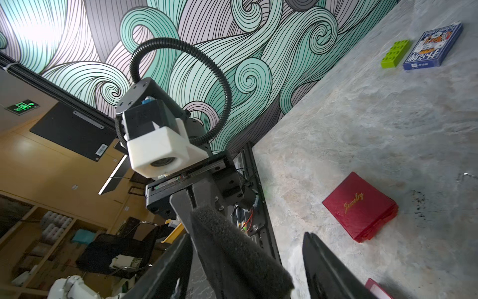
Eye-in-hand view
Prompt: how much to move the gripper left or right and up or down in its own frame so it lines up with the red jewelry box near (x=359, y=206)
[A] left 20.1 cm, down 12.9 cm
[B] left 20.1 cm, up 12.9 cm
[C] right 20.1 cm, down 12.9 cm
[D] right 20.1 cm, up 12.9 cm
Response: [C]

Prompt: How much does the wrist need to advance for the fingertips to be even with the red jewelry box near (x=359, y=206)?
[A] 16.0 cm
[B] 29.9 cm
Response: [A]

